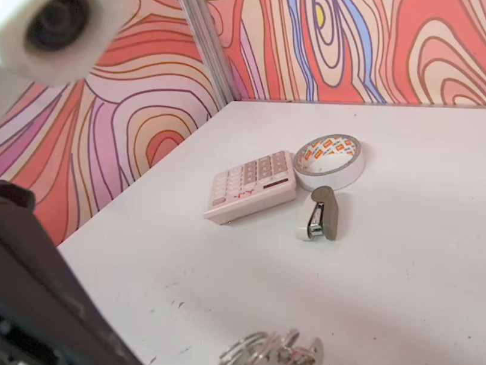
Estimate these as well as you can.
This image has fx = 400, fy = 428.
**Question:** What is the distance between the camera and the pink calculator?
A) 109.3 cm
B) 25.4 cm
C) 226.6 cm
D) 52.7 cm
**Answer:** D

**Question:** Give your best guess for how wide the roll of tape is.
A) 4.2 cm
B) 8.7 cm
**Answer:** B

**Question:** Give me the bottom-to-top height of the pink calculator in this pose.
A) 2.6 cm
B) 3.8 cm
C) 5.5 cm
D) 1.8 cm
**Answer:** B

